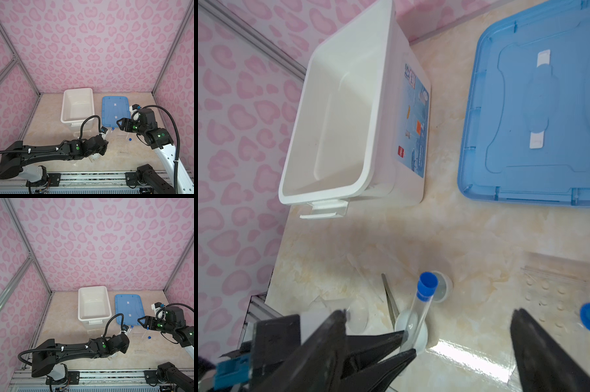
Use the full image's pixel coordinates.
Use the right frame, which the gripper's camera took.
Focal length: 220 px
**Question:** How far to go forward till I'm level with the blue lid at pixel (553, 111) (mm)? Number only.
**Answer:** 294

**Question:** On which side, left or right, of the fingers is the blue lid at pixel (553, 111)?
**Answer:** right

